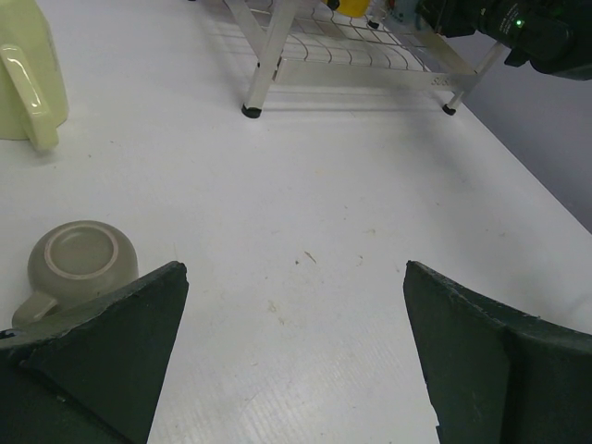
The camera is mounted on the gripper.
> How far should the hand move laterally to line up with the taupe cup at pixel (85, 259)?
Laterally, the taupe cup at pixel (85, 259) lies away from the gripper tips by 5.1 in left.
